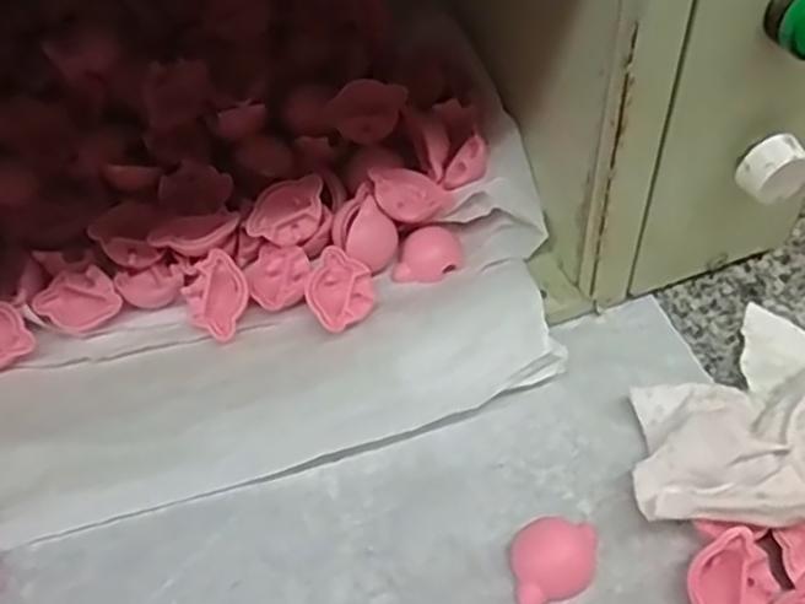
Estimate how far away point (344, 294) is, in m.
0.35
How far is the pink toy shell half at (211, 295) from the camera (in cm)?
35.7
